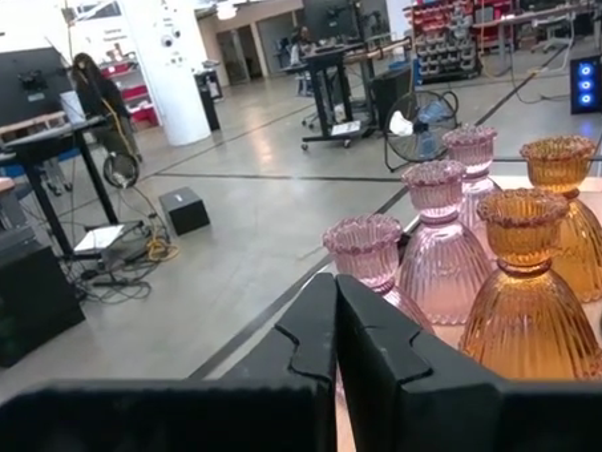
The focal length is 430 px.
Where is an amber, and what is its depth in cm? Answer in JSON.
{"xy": [560, 154], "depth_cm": 25.3}
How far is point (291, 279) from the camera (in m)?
2.233
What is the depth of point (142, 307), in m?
2.315
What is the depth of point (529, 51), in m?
5.197
